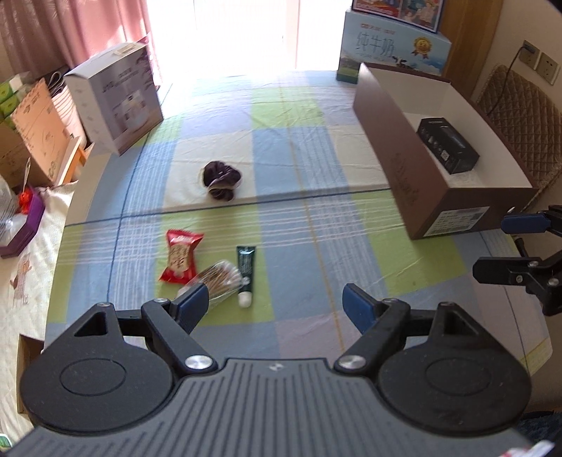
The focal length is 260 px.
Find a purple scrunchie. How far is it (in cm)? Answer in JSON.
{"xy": [221, 180], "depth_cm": 34.5}
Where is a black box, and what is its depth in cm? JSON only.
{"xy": [447, 146], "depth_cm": 40.4}
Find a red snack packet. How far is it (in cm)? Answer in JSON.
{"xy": [180, 260], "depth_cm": 29.5}
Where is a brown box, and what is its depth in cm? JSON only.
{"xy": [397, 169], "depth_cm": 36.5}
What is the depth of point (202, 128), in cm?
47.4
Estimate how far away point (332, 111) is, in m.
0.51
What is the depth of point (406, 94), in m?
0.48
